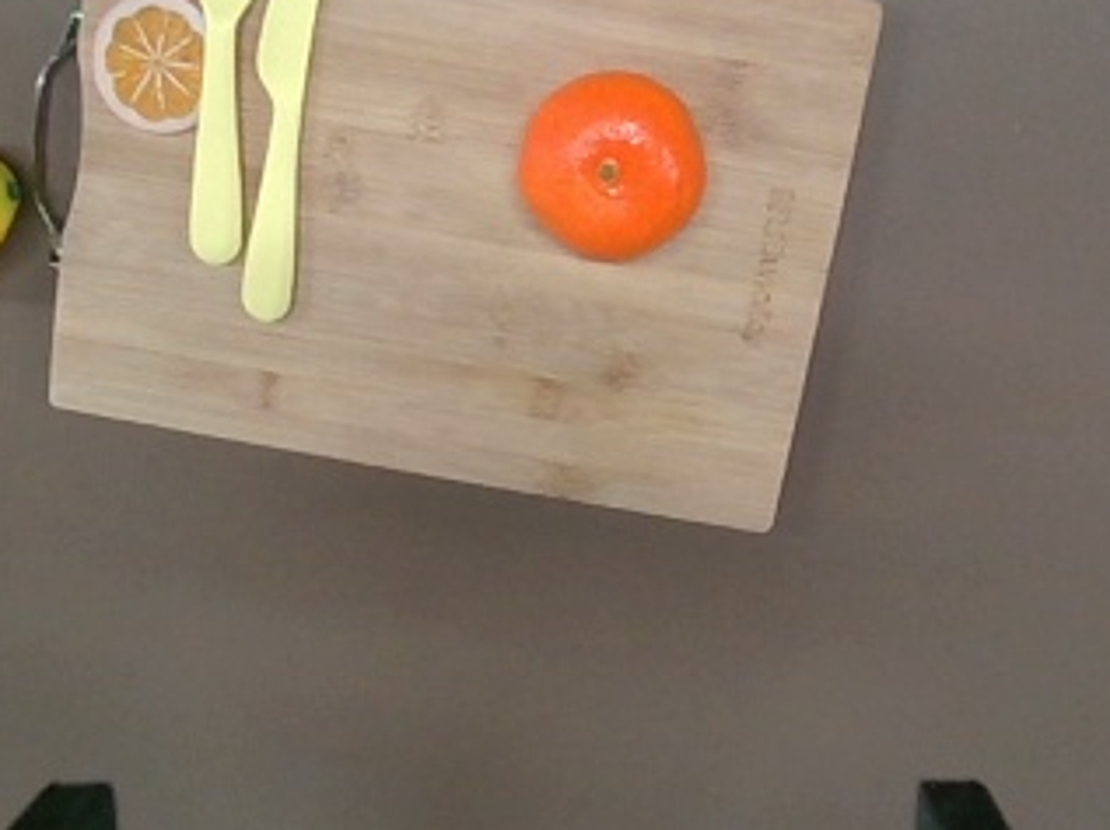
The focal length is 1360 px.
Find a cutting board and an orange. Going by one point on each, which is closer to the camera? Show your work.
Cutting board: at (449, 344), depth ≈ 59.4 cm
Orange: at (614, 152), depth ≈ 52.2 cm
Comparison: 52.2 < 59.4
Closer: orange
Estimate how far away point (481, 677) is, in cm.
64.0
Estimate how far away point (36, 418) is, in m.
0.614
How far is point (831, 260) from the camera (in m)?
0.596
